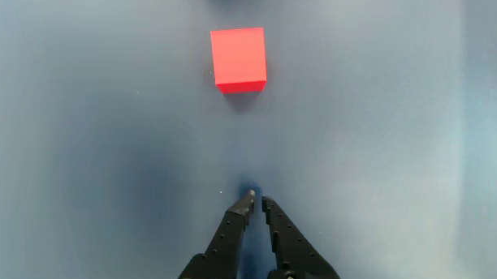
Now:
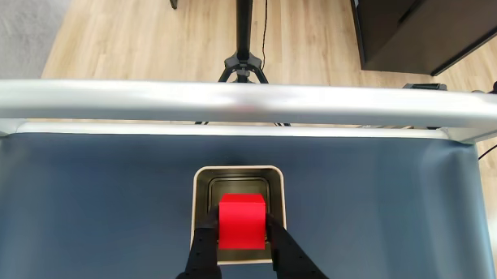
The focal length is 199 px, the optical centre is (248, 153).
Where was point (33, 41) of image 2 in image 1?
out of view
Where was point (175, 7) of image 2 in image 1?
out of view
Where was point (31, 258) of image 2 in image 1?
out of view
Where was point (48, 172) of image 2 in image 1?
out of view
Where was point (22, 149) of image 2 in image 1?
out of view
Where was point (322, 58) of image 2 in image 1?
out of view
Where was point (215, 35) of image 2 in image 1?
out of view
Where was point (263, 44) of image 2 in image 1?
out of view
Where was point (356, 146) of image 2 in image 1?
out of view
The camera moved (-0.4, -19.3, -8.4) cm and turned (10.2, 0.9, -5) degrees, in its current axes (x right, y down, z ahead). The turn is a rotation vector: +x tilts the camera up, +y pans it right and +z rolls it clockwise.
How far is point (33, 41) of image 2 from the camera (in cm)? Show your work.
Match in image 1: out of view, so can't triangulate
Depth ≈ 88.0 cm
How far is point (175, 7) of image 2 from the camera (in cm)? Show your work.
Match in image 1: out of view, so can't triangulate
Depth ≈ 105.7 cm
